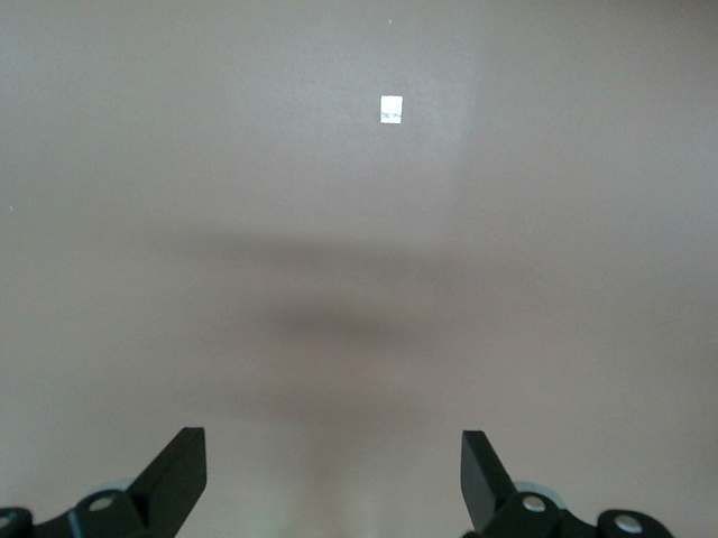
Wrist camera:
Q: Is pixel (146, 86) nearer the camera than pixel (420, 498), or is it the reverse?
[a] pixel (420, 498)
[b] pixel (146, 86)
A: [b]
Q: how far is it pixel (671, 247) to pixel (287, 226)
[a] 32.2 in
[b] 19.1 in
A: [b]
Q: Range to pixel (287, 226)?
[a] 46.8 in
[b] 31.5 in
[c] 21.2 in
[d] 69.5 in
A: [c]
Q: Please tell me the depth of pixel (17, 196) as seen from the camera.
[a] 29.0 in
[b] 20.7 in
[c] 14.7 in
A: [b]
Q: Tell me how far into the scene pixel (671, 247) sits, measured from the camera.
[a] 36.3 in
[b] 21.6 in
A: [b]
